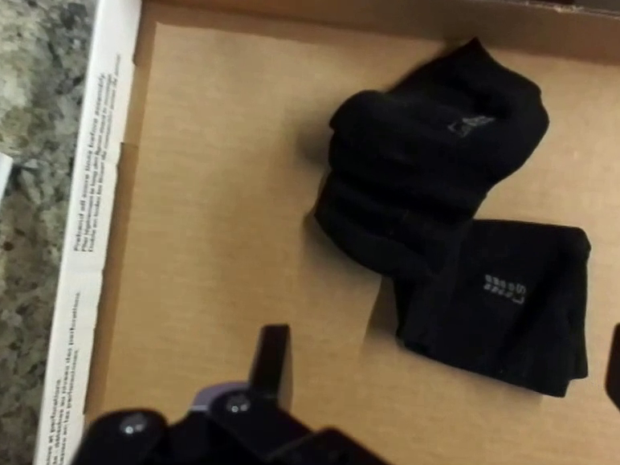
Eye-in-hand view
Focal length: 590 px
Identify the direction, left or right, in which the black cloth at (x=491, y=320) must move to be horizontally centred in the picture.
Left
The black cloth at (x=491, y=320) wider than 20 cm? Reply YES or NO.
NO
